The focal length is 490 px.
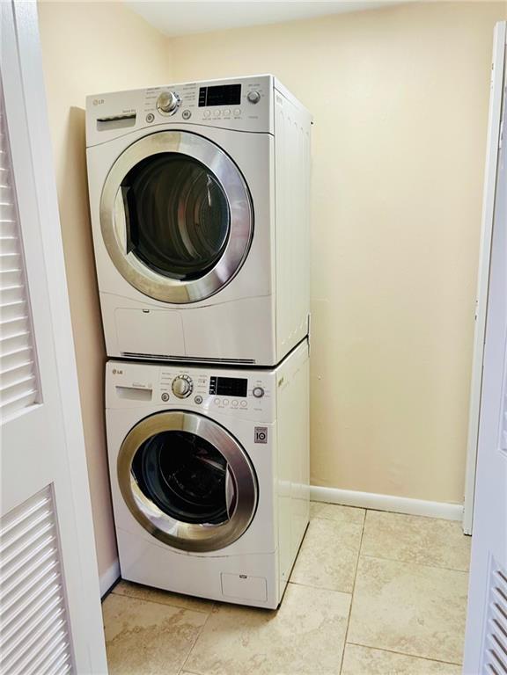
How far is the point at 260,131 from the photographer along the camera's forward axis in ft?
4.87

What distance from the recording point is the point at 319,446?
98.0 inches

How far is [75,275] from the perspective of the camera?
170 cm

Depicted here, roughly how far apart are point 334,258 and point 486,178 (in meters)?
0.69

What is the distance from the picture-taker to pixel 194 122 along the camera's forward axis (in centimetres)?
153

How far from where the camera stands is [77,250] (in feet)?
5.63

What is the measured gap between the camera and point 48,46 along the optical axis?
153 cm

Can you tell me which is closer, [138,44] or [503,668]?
[503,668]

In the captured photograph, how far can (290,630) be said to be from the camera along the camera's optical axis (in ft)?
5.71

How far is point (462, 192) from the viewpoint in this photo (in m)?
2.07

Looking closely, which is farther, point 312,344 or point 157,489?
point 312,344

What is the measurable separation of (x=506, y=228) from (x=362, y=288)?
4.41 ft

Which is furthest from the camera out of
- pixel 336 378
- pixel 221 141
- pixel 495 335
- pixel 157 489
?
pixel 336 378

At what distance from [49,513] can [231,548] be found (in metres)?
0.89

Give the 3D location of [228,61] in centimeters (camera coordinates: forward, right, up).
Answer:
(223, -11, 125)

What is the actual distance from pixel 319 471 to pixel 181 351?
119 centimetres

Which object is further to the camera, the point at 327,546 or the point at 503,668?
the point at 327,546

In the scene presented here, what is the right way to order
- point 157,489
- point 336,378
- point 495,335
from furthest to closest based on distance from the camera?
point 336,378 > point 157,489 > point 495,335

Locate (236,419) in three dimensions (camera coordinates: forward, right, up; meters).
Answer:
(1.67, -0.06, -0.28)

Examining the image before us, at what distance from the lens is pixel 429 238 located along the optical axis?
214 centimetres

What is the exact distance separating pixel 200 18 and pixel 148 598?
7.79 ft

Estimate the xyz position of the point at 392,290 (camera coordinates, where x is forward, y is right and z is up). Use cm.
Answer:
(223, 63, 21)

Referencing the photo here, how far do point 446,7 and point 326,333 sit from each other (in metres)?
1.41
